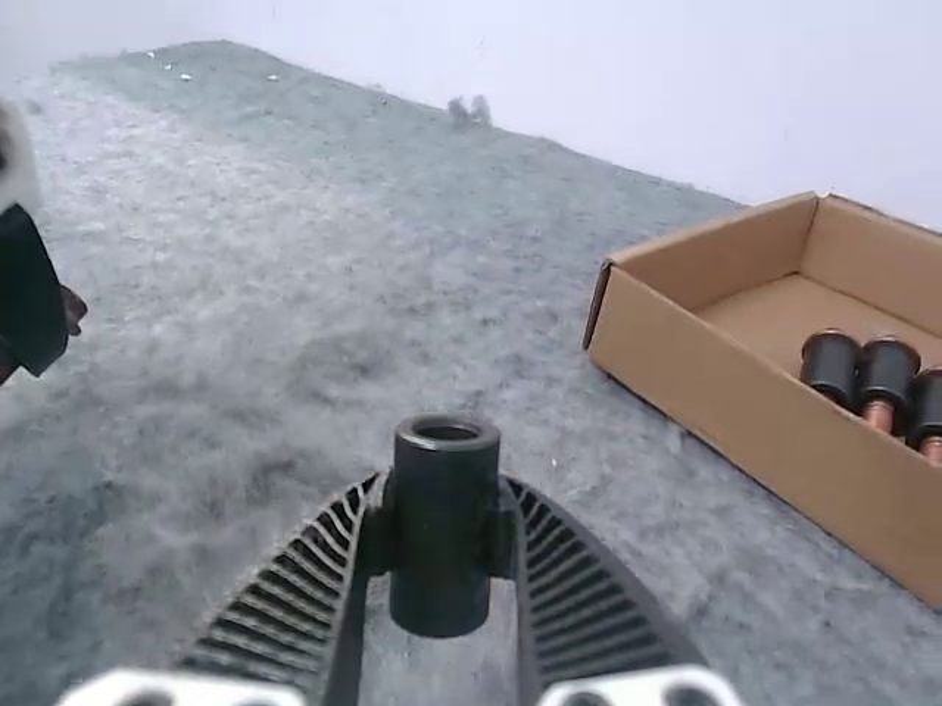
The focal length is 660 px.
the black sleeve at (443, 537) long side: 4.0 centimeters
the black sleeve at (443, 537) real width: 2.0 centimeters
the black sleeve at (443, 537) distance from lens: 11.3 centimeters
